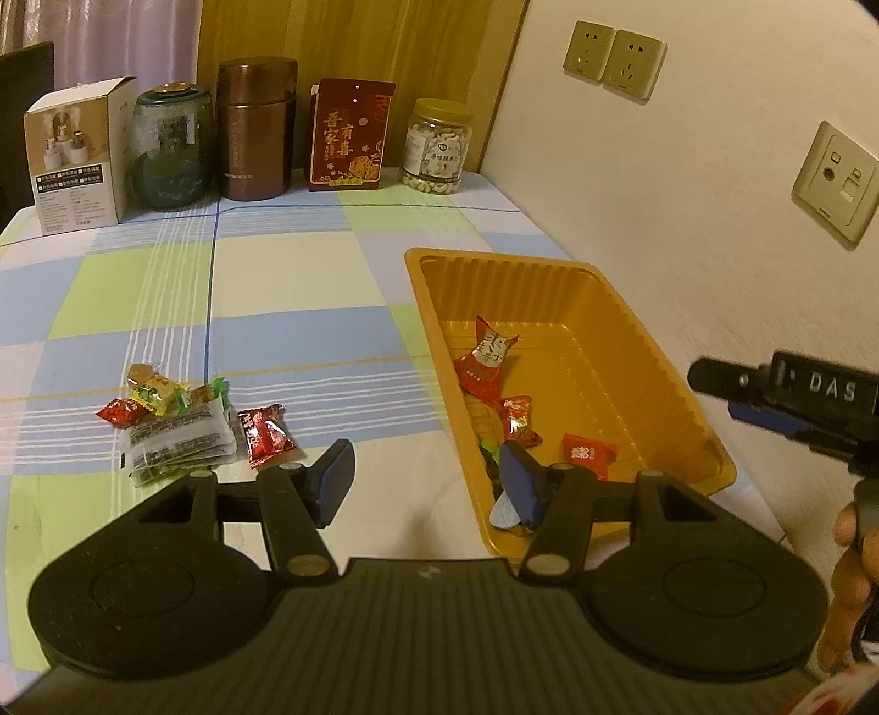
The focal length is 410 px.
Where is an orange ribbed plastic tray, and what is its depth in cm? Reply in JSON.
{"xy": [596, 378], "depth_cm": 37.5}
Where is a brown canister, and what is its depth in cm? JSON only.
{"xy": [254, 88], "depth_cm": 40.1}
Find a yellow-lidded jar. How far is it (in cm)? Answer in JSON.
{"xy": [438, 137], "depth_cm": 54.4}
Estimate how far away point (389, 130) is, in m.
0.596
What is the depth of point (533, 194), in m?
0.603
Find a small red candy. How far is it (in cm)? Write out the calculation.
Position in the image: (477, 368)
Edges: (470, 393), (500, 335)
Size in the image = √((500 - 470)² + (393 - 335)²) = 65 px
Physical size ≈ 5.3 cm
Distance = focal length × physical size / size in the image = 410 × 5.3 / 65 = 33.4 cm
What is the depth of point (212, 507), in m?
0.075
